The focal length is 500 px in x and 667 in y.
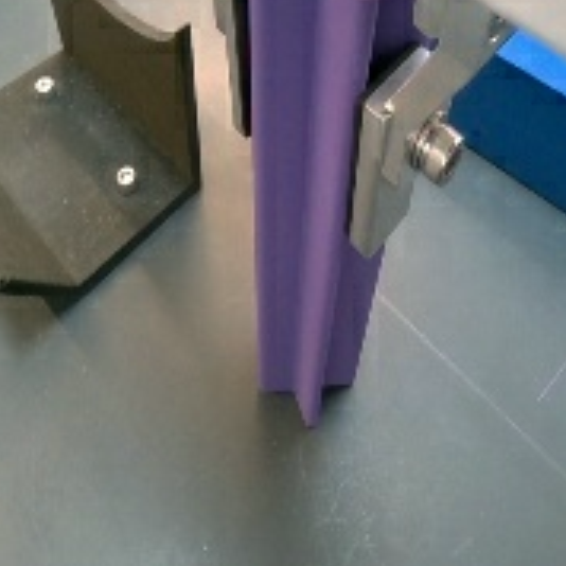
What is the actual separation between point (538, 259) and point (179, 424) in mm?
194

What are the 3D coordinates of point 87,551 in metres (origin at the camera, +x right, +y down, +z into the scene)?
(-0.072, 0.075, 0.187)

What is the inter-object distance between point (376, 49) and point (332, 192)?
30 mm

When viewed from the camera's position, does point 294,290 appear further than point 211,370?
No

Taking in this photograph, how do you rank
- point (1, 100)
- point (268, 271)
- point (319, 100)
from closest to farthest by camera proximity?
point (319, 100) < point (268, 271) < point (1, 100)

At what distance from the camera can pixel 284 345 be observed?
0.192m

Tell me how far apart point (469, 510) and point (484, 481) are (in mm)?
12

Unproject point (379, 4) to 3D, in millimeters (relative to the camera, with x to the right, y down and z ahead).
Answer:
(23, -49, 113)

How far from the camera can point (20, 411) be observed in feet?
0.683

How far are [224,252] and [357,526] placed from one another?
4.52 inches

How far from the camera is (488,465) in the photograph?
20.9 centimetres

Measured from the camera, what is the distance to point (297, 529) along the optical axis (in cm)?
19.4

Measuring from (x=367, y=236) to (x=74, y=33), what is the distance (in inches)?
8.75

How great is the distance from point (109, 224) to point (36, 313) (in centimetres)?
4.5

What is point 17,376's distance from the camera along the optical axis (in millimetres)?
215

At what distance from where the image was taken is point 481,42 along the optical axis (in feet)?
0.291

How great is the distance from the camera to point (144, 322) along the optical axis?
0.230m

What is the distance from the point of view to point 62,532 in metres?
0.189

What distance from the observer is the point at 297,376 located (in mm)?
202

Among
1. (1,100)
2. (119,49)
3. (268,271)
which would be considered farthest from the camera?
(1,100)

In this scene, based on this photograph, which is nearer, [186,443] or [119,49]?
[186,443]

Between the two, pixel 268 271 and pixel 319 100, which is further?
pixel 268 271

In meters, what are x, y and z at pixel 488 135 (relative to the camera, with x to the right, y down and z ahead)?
(0.118, -0.064, 0.280)
